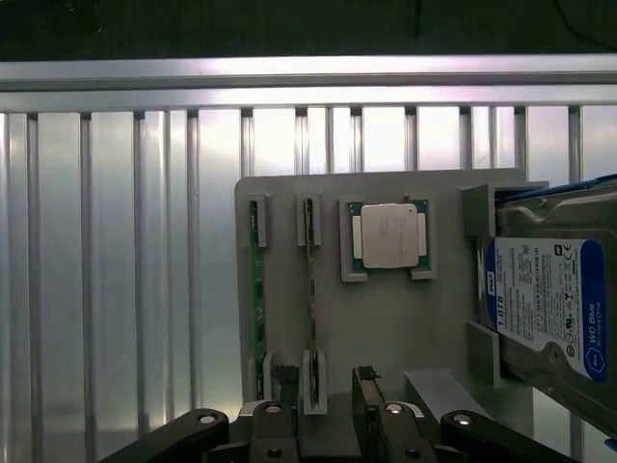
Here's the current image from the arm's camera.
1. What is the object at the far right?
It is a WD Blue hard drive.
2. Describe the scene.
A grey fixture holding computer parts sits on a ribbed metal surface. It has two thin upright circuit boards, a processor chip and a hard drive in holders. Black gripper fingers reach in from the bottom edge.
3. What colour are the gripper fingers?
The gripper fingers are black.
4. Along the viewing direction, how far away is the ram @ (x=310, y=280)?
0.260 m
